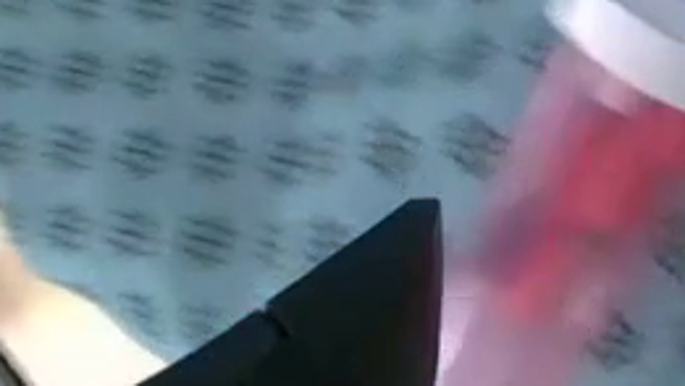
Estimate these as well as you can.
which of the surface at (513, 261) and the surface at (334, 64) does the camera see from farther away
the surface at (334, 64)
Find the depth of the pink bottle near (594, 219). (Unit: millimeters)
108 millimetres
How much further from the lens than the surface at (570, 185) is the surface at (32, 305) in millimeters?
327 millimetres
